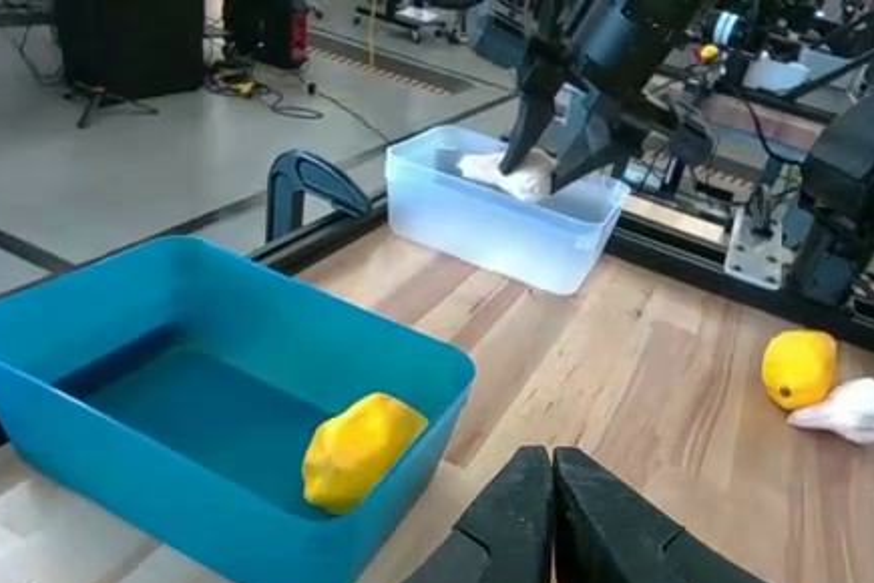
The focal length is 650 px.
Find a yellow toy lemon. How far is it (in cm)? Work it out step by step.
Pixel: (360, 443)
Edge pixels: (309, 502), (395, 399)
Size in the image = √((395 − 309)² + (502 − 399)²) = 134 px
Actual size ≈ 5.8 cm
Depth = focal length × actual size / size in the image = 650 × 5.8 / 134 = 28.1 cm
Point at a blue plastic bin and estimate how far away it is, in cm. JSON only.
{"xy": [167, 362], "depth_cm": 35.5}
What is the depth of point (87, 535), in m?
0.266
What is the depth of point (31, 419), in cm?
25.7
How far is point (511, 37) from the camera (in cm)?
38.7
